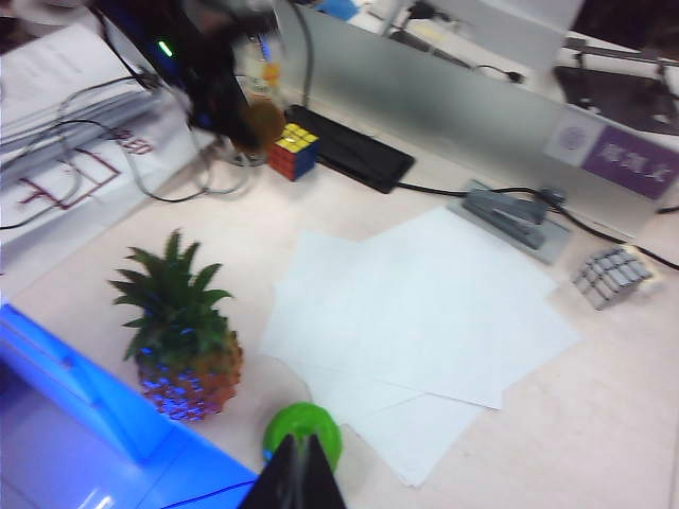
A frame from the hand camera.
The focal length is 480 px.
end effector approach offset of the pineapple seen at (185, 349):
26.2 cm
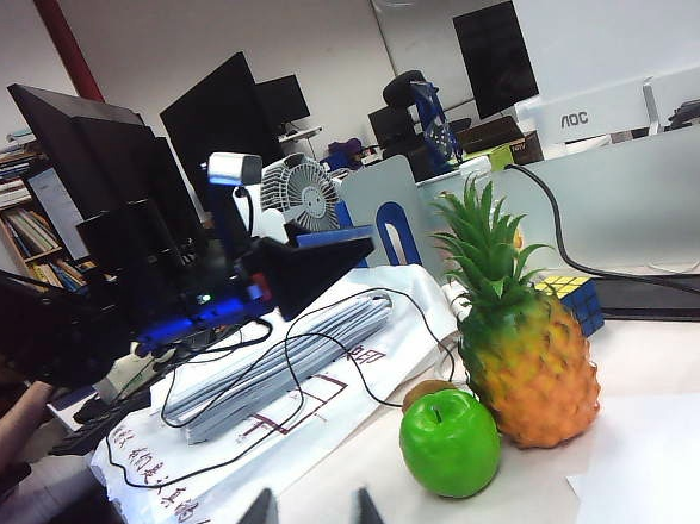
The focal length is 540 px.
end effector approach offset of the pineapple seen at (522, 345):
26.8 cm
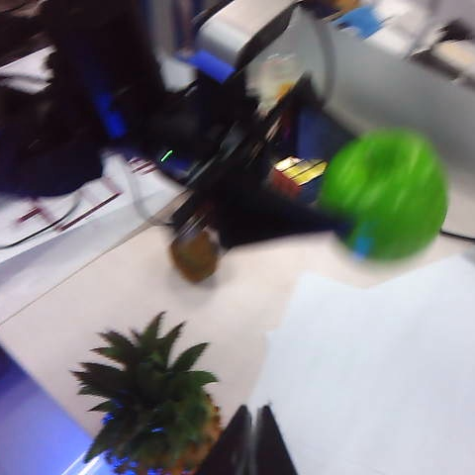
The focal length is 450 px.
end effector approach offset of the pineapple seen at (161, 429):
14.5 cm
